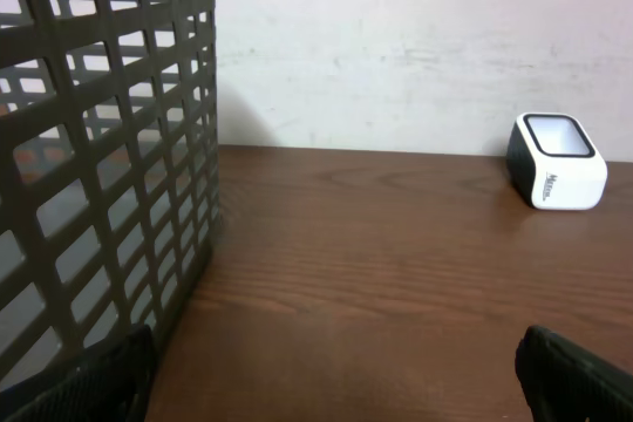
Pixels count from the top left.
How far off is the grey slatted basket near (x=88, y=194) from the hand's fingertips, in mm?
132 millimeters.

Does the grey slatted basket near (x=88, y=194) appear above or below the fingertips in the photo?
Above.

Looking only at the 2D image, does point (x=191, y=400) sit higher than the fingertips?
No.

